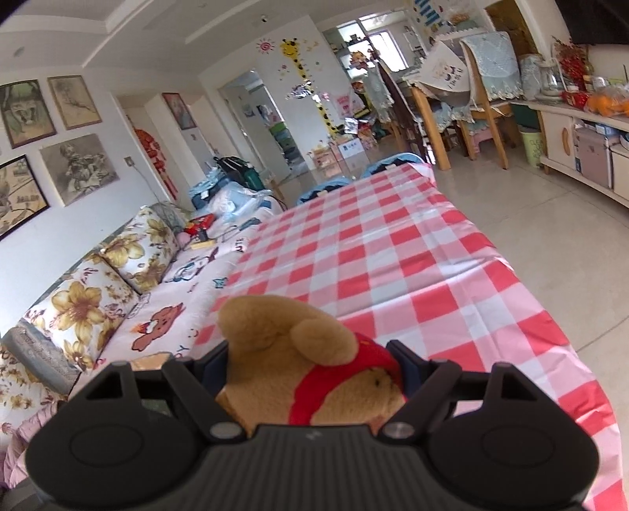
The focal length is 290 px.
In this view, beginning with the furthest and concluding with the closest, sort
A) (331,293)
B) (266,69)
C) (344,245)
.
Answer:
(266,69) → (344,245) → (331,293)

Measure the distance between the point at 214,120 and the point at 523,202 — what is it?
12.484ft

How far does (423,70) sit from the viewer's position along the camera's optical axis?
4.434 feet

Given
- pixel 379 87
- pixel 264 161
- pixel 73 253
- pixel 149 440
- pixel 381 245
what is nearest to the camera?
pixel 149 440

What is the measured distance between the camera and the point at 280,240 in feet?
2.60

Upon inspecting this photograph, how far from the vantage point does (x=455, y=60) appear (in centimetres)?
118.3

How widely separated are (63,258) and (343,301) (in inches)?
60.04

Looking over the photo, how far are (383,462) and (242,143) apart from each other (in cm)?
448.5

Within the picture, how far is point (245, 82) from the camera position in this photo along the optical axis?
3932mm

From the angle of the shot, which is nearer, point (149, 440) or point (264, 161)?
point (149, 440)

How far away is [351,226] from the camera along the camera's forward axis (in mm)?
659

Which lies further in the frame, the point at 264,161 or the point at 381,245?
the point at 264,161

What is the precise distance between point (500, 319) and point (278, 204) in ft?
5.46

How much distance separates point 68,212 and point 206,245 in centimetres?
88.7

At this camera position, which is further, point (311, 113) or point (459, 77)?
point (311, 113)

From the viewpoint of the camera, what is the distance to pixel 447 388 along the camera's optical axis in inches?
2.81

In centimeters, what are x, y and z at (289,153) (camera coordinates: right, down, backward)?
(-43.3, -222.8, -499.9)

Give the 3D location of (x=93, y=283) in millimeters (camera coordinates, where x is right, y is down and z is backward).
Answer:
(-946, 31, -1008)

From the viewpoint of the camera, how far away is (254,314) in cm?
11.7

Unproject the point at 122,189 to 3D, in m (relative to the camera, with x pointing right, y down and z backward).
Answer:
(-1.327, -0.606, -1.666)

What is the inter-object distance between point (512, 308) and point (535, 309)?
2.8cm

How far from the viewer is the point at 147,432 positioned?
49 millimetres

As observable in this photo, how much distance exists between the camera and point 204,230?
154.3 centimetres
